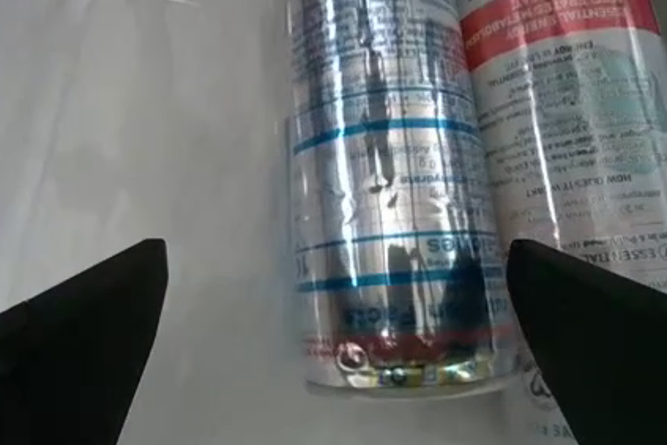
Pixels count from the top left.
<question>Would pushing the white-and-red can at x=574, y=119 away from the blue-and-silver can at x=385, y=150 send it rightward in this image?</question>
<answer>yes</answer>
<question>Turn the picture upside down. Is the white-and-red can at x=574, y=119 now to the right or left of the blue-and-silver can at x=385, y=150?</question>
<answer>left</answer>
